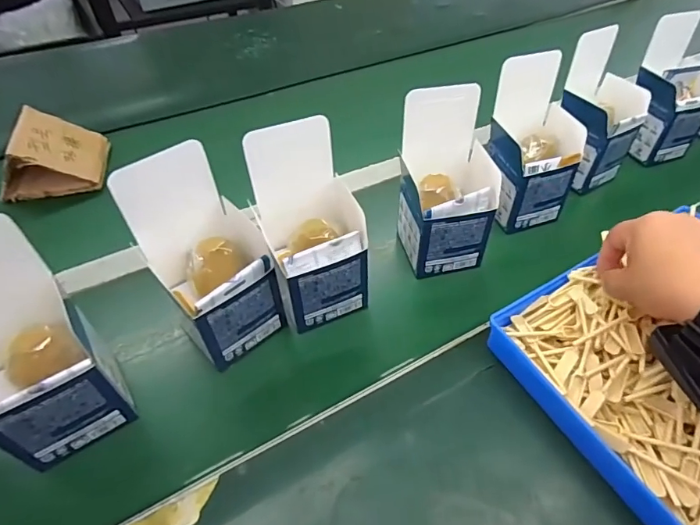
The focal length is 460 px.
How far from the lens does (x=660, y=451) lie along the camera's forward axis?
0.352m

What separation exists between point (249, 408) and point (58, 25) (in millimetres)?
2407

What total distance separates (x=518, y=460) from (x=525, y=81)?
402 mm

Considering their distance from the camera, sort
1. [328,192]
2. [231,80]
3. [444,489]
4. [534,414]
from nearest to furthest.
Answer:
[444,489]
[534,414]
[328,192]
[231,80]

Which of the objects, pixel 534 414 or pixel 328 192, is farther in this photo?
pixel 328 192

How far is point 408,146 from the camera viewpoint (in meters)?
0.487

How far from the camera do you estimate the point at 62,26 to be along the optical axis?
2190 mm

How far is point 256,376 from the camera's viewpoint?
48.6cm

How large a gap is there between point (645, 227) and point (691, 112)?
1.317 feet

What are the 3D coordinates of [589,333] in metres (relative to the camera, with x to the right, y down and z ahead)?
(0.220, 0.066, 0.407)

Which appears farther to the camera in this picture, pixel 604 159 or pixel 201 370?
pixel 604 159

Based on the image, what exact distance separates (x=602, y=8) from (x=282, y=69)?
2.703 feet

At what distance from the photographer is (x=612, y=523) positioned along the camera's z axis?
347 mm

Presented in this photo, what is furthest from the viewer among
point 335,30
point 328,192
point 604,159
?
point 335,30

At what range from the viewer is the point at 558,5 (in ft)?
3.512

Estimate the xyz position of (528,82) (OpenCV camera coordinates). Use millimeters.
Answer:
(206, -207, 516)

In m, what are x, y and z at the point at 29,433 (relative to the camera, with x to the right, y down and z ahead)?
(-0.239, 0.129, 0.366)

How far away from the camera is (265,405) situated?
0.492 m

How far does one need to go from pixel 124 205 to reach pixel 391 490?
315 mm

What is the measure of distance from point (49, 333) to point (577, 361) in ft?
1.443

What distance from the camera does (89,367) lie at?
14.12 inches

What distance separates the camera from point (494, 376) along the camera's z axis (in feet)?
1.426
